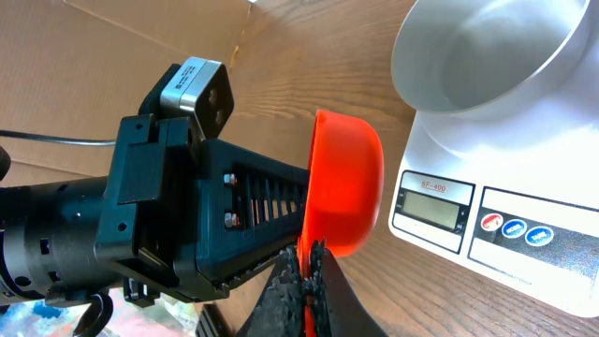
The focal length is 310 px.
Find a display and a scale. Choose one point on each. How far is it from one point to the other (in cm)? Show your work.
Display: at (429, 209), depth ≈ 25.6 cm
Scale: at (496, 204), depth ≈ 21.3 cm
Gap across the image ≈ 3.1 cm
Depth gap = 25.6 − 21.3 = 4.3 cm
Straight-line distance = √(gap across the image² + depth gap²) = √(3.1² + 4.3²) = 5.3 cm
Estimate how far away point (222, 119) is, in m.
0.203
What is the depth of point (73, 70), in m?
0.722
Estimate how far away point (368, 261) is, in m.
0.316
